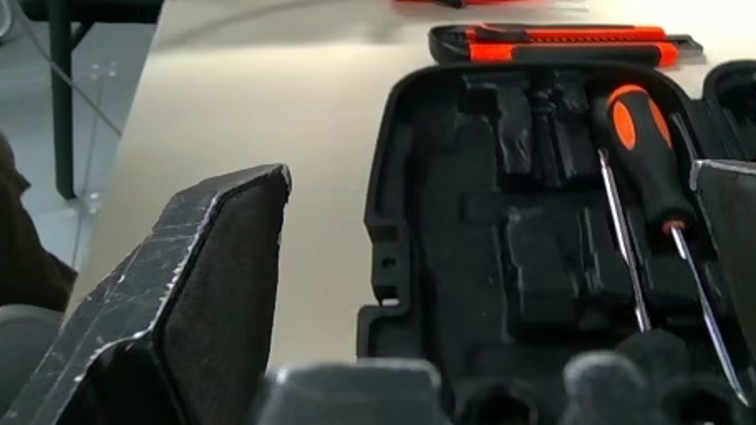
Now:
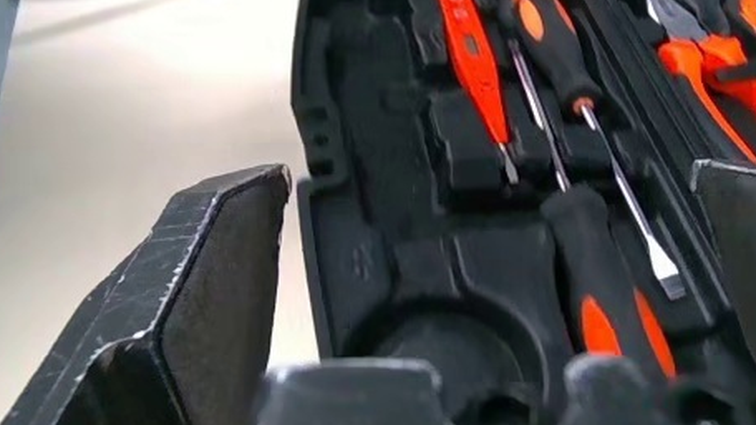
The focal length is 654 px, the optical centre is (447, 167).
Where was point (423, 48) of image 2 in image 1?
[507, 157]
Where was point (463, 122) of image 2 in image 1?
[540, 243]
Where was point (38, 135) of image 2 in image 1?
[135, 231]
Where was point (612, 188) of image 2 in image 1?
[699, 328]
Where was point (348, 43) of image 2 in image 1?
[433, 147]
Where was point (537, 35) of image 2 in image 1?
[629, 144]
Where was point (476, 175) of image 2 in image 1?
[548, 308]
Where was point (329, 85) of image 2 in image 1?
[407, 193]
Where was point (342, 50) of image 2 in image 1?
[425, 154]
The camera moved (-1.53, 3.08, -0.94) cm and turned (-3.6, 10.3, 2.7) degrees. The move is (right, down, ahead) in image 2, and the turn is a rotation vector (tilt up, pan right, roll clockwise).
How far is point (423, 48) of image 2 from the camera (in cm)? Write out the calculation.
Match in image 1: (507, 157)
Lens distortion: small
Without the rotation = (507, 157) rotated by (3.6, -10.3, -2.7) degrees = (388, 116)
Shift in y = 116 - 48 = 68 px
Pixels from centre = 116 - 167 = -51 px
Depth = (focal length * move down - pixels from centre * move ahead) / shift = (654 * 3.08 - (-51) * (-0.94)) / 68 = (2014.32 - 47.94) / 68 = 1966.38 / 68 = 28.9 cm
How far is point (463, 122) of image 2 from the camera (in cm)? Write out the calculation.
Match in image 1: (540, 243)
Lens distortion: small
Without the rotation = (540, 243) rotated by (3.6, -10.3, -2.7) degrees = (424, 199)
Shift in y = 199 - 122 = 77 px
Pixels from centre = 199 - 167 = 32 px
Depth = (focal length * move down - pixels from centre * move ahead) / shift = (654 * 3.08 - 32 * (-0.94)) / 77 = (2014.32 - (-30.08)) / 77 = 2044.4 / 77 = 26.6 cm
